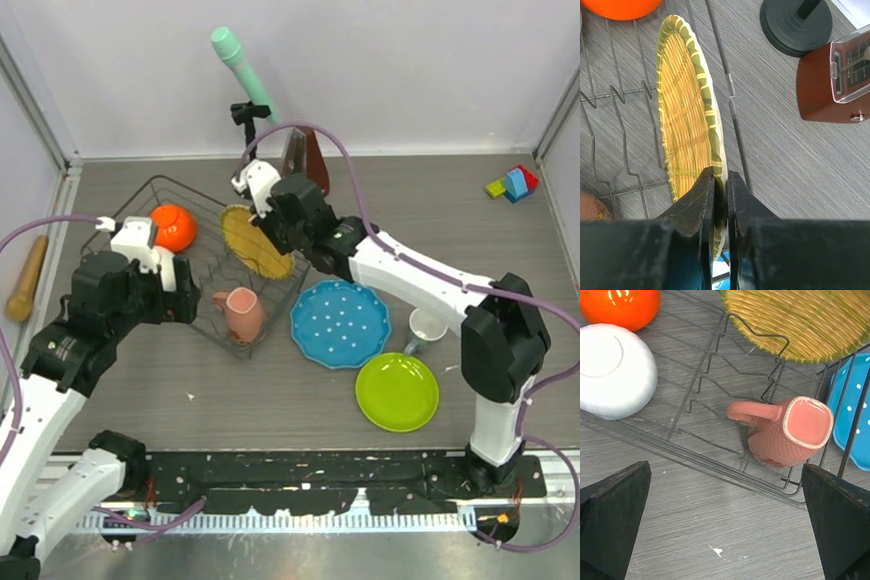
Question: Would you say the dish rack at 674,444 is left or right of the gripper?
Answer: left

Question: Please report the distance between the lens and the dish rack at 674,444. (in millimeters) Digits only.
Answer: 359

